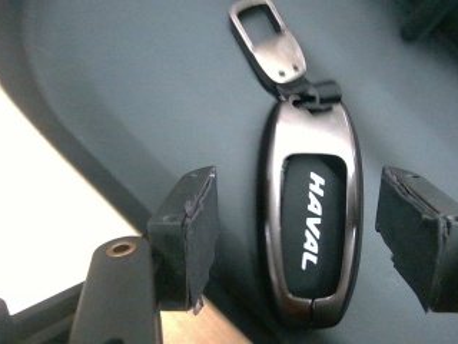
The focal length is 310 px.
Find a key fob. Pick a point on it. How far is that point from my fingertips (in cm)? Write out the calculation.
Where the fingertips would meet: at (296, 189), depth: about 11.2 cm
Key fob: at (312, 182), depth: about 10.5 cm
Forward = object depth - fingertip depth = 10.5 - 11.2 = -0.7 cm
Right of the fingertips: about 0.5 cm
Down from the fingertips: about -0.3 cm
Straight-line distance = sqrt(forward^2 + right^2 + down^2) = sqrt((-0.7)^2 + 0.5^2 + (-0.3)^2) = 0.9 cm
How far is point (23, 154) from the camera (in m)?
0.128
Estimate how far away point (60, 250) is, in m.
0.125
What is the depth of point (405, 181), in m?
0.086
